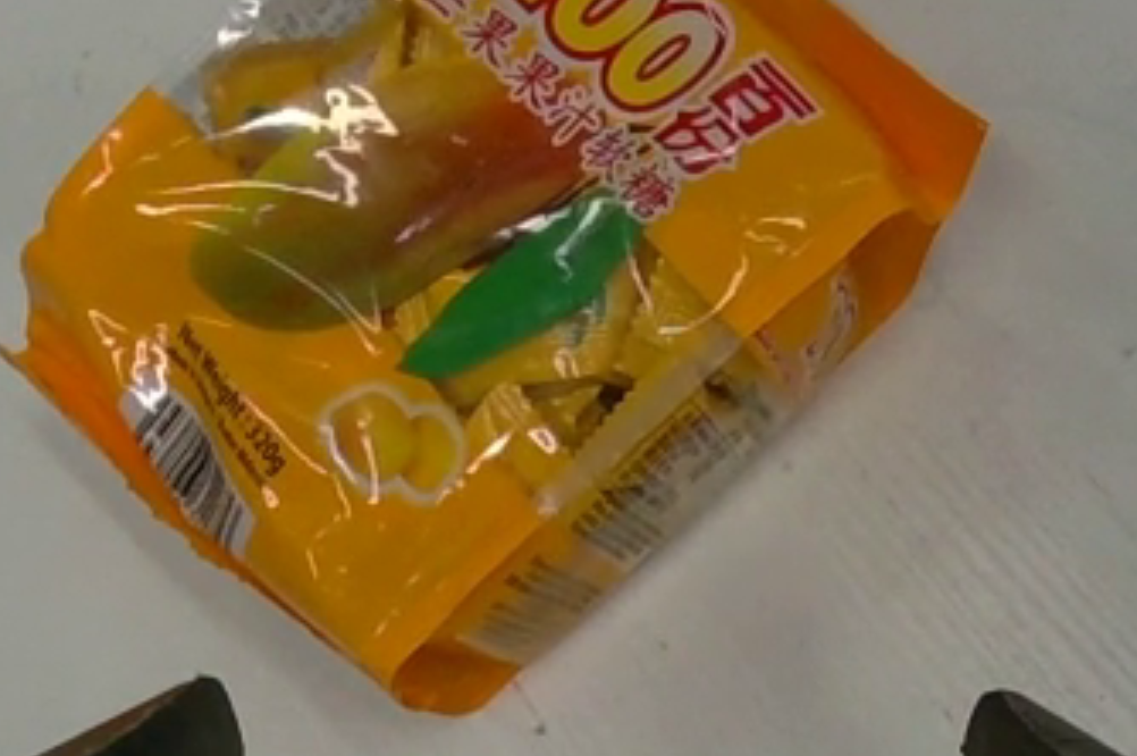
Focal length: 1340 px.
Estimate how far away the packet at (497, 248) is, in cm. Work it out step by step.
Physical size ≈ 14.0 cm
Edge pixels: (244, 1), (732, 476)
Apparent size = √((732 − 244)² + (476 − 1)²) = 681 px
Depth = focal length × physical size / apparent size = 1340 × 14.0 / 681 = 27.5 cm
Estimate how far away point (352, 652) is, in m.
0.255
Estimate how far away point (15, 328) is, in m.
0.344
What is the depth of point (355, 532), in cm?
25.9
